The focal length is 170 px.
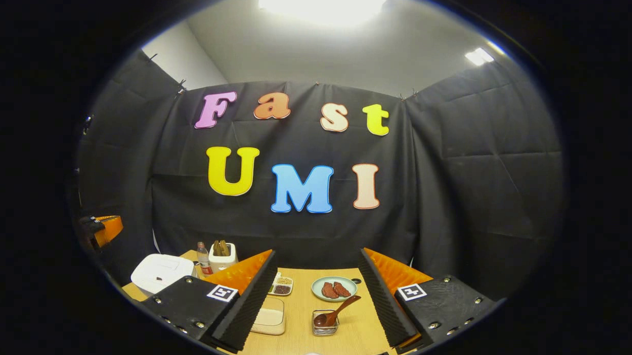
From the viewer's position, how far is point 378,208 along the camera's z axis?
914mm

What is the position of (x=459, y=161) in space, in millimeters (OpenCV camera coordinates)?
(743, -105, 615)

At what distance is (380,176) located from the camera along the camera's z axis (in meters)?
0.958

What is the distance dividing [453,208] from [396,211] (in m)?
0.363

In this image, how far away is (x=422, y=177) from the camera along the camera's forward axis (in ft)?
2.803

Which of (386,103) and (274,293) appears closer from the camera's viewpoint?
(274,293)

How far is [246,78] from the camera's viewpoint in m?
2.150

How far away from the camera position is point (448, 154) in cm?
69.5

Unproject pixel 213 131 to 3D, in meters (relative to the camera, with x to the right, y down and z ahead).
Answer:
(-0.626, -0.327, 0.837)

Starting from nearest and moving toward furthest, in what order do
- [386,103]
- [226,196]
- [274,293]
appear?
[274,293] < [226,196] < [386,103]

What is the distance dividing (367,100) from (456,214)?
1.063m

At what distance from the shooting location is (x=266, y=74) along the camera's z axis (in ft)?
6.903

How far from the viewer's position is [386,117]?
1.082 meters

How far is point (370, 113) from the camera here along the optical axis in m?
1.067

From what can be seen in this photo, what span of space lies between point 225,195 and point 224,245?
1.094 feet

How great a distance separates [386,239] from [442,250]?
362 millimetres

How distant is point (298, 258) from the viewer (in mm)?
835

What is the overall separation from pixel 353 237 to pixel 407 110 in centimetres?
116.3

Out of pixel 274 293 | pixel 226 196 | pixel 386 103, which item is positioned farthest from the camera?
pixel 386 103

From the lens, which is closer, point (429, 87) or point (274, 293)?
point (274, 293)

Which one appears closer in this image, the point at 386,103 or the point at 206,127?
the point at 206,127

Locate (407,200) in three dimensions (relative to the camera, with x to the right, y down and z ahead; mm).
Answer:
(561, 158, 895)

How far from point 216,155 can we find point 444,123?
1.375 metres
